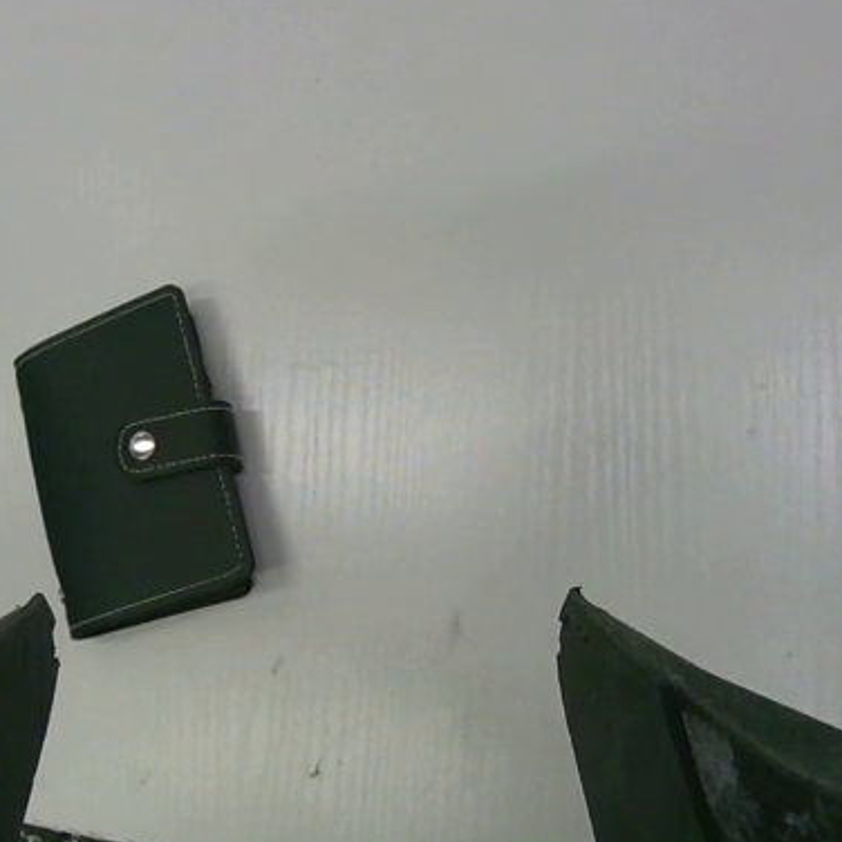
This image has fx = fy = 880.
1. For the next grasp on the card holder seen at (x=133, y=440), shift left or shift right? Reply in plain English.
Pretty sure it's left.
2. Would a 6.2 cm advance of the TCP along its approach vector fall short of the card holder?
yep
